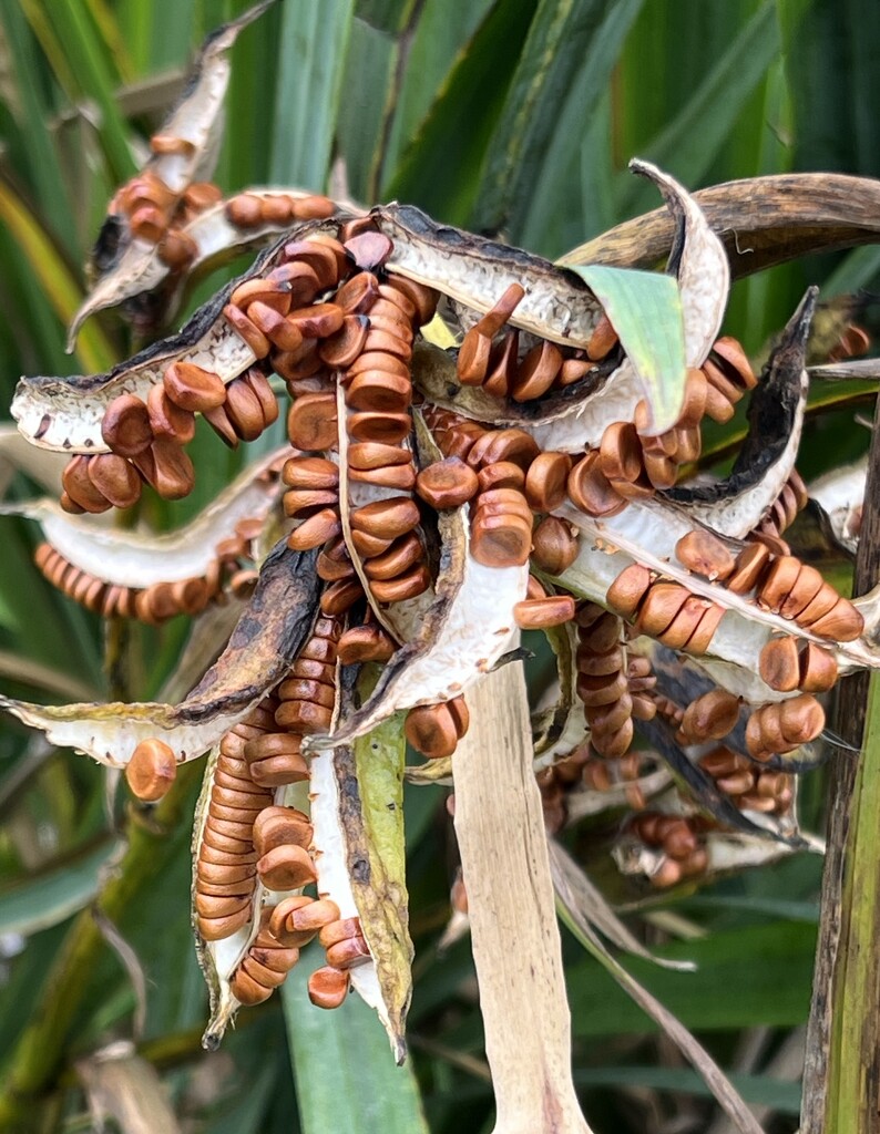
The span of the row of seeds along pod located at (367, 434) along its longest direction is 1.9 inches.
